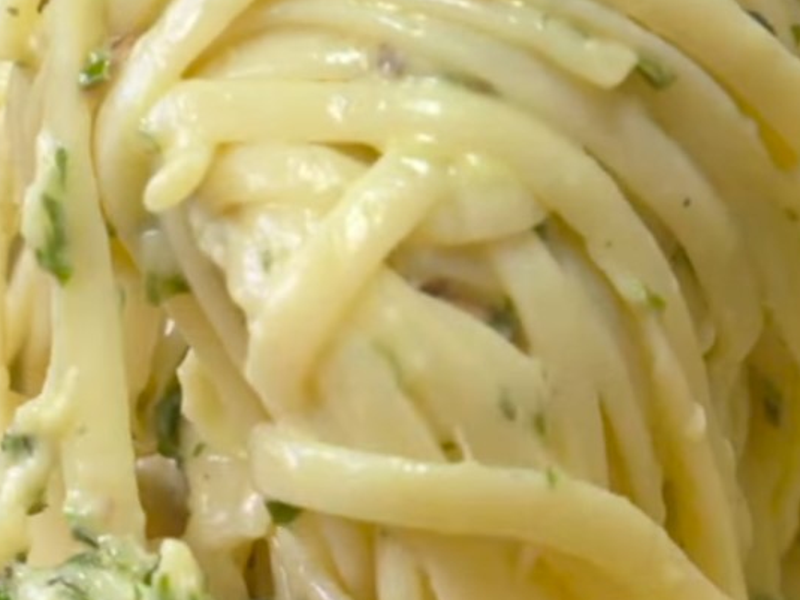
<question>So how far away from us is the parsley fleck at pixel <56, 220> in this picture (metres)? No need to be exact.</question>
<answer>0.25 m.</answer>
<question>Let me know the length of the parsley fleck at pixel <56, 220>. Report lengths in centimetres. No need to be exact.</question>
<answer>1 cm.</answer>
